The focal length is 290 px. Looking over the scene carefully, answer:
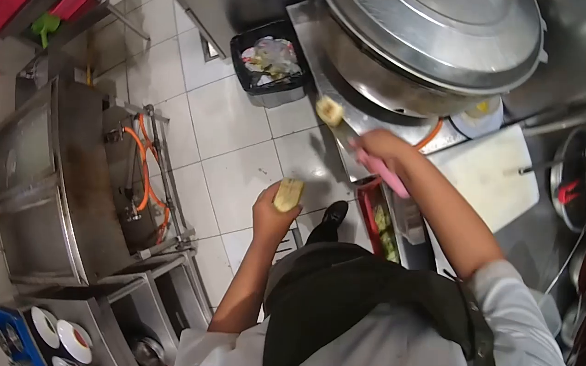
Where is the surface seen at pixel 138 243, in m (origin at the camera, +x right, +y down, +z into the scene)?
(-0.862, 0.356, 1.404)

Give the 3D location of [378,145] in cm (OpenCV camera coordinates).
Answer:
(13.6, -5.8, 43.2)

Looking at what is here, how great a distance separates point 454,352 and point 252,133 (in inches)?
52.71

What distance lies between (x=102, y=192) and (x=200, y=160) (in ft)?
2.167

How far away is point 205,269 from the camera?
1427 millimetres

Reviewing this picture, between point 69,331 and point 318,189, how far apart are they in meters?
1.196

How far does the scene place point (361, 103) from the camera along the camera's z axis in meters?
0.784

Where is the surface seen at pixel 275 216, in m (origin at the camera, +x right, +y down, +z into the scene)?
(-0.031, 0.059, 0.493)

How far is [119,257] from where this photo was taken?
2.575ft

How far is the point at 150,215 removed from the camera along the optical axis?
1432 mm

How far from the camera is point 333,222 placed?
4.379 feet

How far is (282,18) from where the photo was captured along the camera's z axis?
1.006 metres

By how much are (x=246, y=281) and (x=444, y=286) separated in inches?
12.14

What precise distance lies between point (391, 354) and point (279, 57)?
3.652ft

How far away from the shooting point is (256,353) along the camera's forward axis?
22.1cm

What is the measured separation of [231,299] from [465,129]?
0.759 meters

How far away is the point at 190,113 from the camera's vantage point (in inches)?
56.18

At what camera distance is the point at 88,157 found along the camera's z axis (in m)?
0.761
